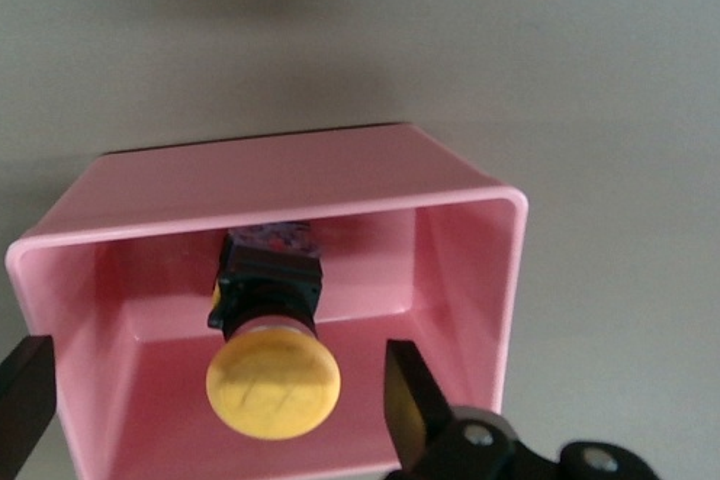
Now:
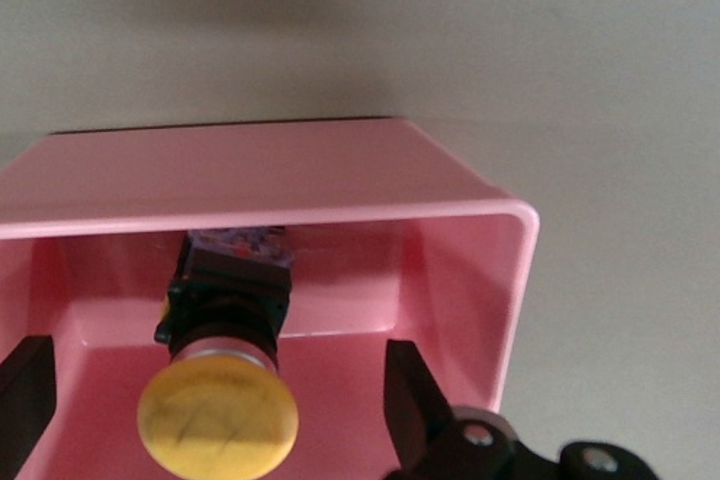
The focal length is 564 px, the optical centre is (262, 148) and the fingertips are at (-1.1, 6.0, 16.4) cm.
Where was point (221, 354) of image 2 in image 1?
[272, 329]
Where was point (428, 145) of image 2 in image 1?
[431, 144]
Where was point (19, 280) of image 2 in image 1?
[88, 282]
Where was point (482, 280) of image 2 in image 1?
[483, 262]
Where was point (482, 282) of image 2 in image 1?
[483, 263]
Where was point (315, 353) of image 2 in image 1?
[345, 334]
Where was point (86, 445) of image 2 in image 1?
[149, 425]
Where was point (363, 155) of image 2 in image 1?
[377, 157]
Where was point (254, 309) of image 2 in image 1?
[293, 293]
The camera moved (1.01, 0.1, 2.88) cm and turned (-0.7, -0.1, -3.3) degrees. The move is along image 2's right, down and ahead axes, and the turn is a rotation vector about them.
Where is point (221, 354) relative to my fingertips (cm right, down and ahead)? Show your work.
Same point in image 1: (272, 329)
Lens distortion: small
Corrected for the turn = (272, 329) rotated by (0.7, 0.1, 3.3) degrees = (263, 322)
Shift in x = 263 - 221 = 42 px
Pixels from centre = 263 - 262 = 1 px
Depth = (focal length * move right - pixels from centre * move ahead) / shift = (564 * 1.01 - 1 * 2.88) / 42 = (569.64 - 2.88) / 42 = 566.76 / 42 = 13.5 cm
Right of the camera = (x - centre x) * depth / focal length = (221 - 262) * 13.5 / 564 = -1.0 cm
Down from the camera = (y - centre y) * depth / focal length = (354 - 148) * 13.5 / 564 = 4.9 cm
From the fingertips = (right, down, depth) - fingertips = (-1.0, 4.9, 13.5) - (-1.1, 6.0, 16.4) = (0.1, -1.1, -2.9) cm
Between the fingers? maybe
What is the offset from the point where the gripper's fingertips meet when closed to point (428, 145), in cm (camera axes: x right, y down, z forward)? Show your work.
Same point in image 1: (431, 144)
Lens distortion: small
Corrected for the turn = (431, 144) rotated by (0.7, 0.1, 3.3) degrees = (432, 147)
Shift in x = 432 - 428 = 4 px, too small to triangulate
Depth by eye ≈ 16.5 cm
Right of the camera = (x - centre x) * depth / focal length = (428 - 262) * 16.5 / 564 = 4.9 cm
Down from the camera = (y - centre y) * depth / focal length = (145 - 148) * 16.5 / 564 = -0.1 cm
From the fingertips = (right, down, depth) - fingertips = (4.9, -0.1, 16.5) - (-1.1, 6.0, 16.4) = (6.0, -6.1, 0.1) cm
Between the fingers? no
